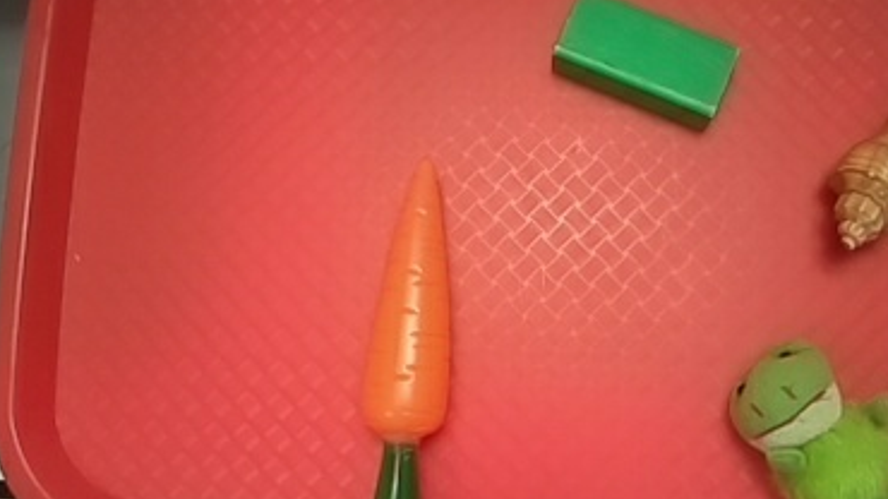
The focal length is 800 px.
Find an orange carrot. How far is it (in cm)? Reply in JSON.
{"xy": [411, 339], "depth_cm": 27.4}
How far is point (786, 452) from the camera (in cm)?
25.2
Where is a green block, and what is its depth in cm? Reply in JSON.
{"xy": [646, 53], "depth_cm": 28.1}
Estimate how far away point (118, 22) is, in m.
0.31
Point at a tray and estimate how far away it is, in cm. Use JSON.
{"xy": [99, 231], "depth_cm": 30.1}
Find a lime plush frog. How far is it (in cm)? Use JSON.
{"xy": [817, 435], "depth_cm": 25.1}
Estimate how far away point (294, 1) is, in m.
0.31
